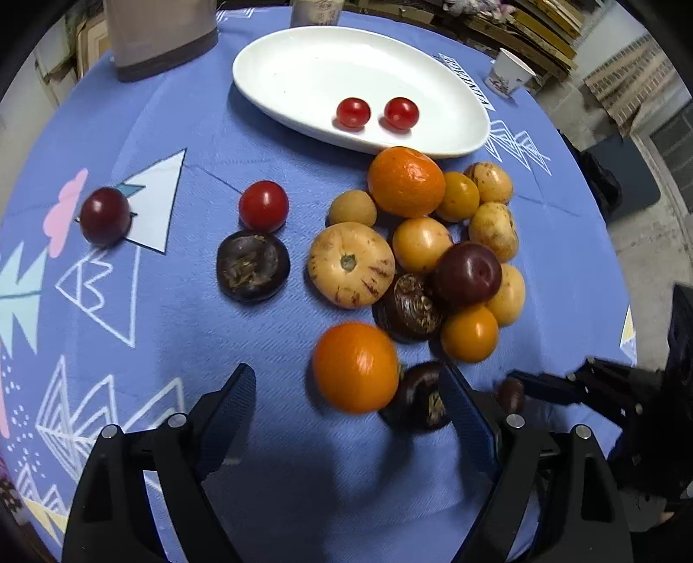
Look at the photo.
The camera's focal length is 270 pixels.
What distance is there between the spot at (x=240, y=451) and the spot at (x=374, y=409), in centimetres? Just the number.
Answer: 8.0
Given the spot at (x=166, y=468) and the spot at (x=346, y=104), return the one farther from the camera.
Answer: spot at (x=346, y=104)
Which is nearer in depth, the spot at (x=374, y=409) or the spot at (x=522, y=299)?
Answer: spot at (x=374, y=409)
